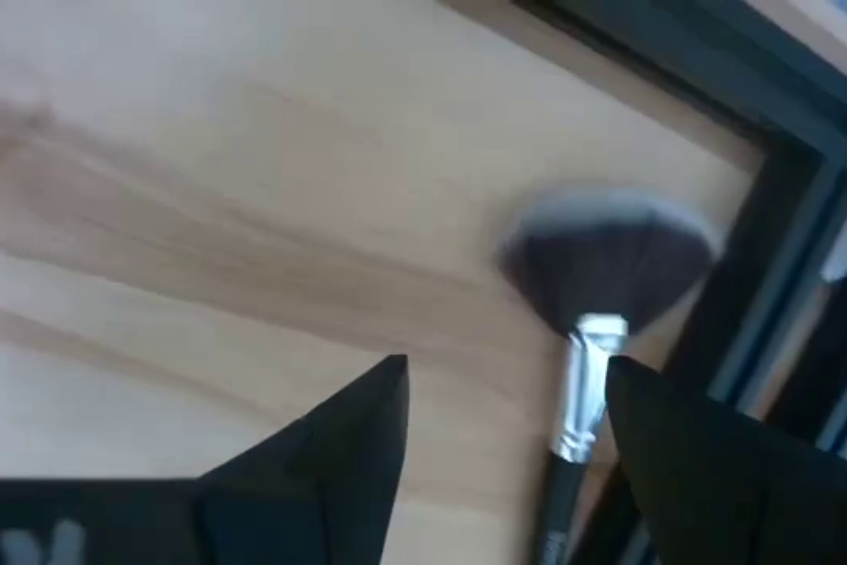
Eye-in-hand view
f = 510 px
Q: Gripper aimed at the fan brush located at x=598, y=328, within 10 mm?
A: No
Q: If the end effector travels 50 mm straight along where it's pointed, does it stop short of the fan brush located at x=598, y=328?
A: No
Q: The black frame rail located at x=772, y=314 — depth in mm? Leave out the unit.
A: 153
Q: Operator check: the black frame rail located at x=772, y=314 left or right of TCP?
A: right
